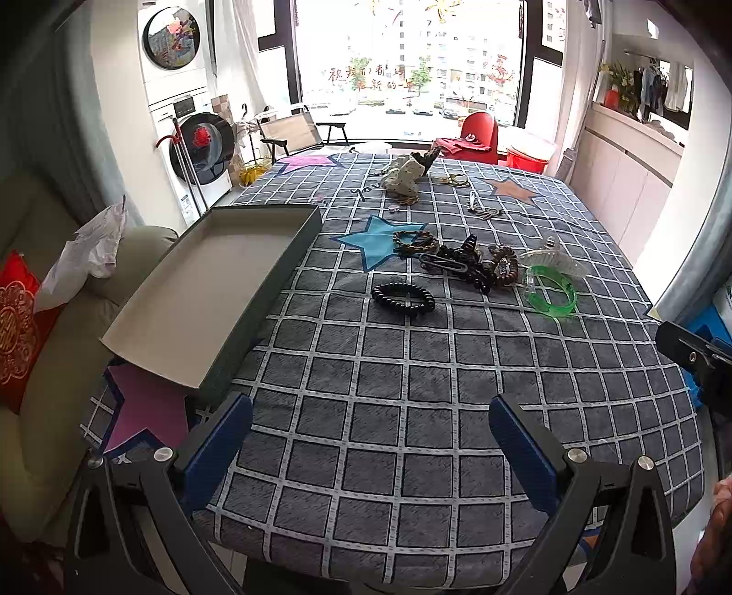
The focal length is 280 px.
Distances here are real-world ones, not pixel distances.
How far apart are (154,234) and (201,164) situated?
1.331 meters

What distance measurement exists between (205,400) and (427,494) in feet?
0.624

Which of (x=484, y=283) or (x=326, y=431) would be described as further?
(x=484, y=283)

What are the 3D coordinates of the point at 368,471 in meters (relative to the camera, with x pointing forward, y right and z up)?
(0.185, -0.001, -0.116)

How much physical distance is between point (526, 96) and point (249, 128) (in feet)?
6.716

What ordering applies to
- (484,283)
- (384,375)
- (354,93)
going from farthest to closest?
(354,93) → (484,283) → (384,375)

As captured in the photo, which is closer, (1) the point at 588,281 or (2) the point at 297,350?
(2) the point at 297,350

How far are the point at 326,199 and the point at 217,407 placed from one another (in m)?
0.384

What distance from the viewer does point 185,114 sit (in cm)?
113.6

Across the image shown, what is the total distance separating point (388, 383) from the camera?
0.768 ft

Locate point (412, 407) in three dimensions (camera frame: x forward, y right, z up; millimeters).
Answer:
(219, 36, -76)

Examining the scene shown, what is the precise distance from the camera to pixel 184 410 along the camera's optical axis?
0.702ft

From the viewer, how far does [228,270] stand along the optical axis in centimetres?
33.9

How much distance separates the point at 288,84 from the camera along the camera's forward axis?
1.599m

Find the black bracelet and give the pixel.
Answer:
[403,298]

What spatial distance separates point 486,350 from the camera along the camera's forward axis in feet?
0.823

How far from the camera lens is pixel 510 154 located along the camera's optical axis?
5.143ft

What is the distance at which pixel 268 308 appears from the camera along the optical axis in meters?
0.288
